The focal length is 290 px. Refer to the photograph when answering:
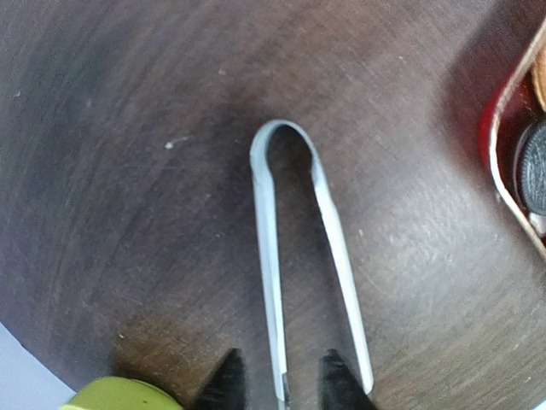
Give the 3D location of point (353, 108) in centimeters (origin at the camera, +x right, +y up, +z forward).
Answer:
(2.9, 4.1, 10.5)

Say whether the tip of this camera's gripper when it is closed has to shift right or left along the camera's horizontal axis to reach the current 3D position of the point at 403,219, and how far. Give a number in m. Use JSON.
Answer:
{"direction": "right", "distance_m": 0.053}

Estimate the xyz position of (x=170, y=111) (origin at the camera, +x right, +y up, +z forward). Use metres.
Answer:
(-0.046, 0.043, 0.109)

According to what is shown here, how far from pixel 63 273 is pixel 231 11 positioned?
17.6 centimetres

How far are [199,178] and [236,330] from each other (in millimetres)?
84

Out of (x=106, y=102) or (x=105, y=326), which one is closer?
(x=106, y=102)

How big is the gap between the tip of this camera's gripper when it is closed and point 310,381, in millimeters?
84

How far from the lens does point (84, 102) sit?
10.9 cm

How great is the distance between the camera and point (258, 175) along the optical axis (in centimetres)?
11.6

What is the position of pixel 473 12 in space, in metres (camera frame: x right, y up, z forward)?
(0.084, 0.087, 0.084)

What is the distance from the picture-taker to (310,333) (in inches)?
5.64

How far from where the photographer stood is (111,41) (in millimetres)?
99

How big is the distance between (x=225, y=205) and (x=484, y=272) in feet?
0.449

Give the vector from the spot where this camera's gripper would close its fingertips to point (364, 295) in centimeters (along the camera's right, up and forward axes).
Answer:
(4.0, 1.3, 4.0)

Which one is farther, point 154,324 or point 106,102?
point 154,324

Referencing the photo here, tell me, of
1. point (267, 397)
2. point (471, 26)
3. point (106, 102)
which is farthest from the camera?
point (267, 397)

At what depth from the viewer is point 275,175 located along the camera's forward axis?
0.116 metres

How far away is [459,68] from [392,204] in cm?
6.7

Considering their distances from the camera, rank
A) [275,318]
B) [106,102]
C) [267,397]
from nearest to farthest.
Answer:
[106,102], [275,318], [267,397]

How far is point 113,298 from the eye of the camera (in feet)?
0.481

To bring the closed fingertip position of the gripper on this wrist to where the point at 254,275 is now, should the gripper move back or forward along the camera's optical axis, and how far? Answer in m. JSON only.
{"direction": "forward", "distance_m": 0.040}

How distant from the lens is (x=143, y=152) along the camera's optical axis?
116 millimetres

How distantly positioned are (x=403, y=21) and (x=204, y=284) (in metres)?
0.149

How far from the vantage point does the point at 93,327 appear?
0.159 meters

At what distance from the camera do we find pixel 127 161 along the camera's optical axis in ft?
0.387

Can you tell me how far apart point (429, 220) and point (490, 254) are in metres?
0.045
